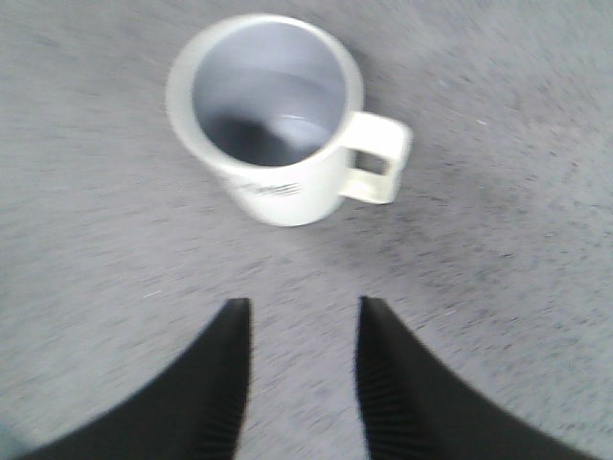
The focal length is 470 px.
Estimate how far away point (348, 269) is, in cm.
29.2
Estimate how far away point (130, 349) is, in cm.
28.8
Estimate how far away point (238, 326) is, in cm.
9.8
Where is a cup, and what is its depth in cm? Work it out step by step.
Position in the image: (264, 90)
Edge pixels: (204, 30), (359, 199)
Apparent span = √((359 - 204)² + (199 - 30)²) = 229 px
Physical span ≈ 13.0 cm
Depth = focal length × physical span / apparent span = 470 × 13.0 / 229 = 26.7 cm
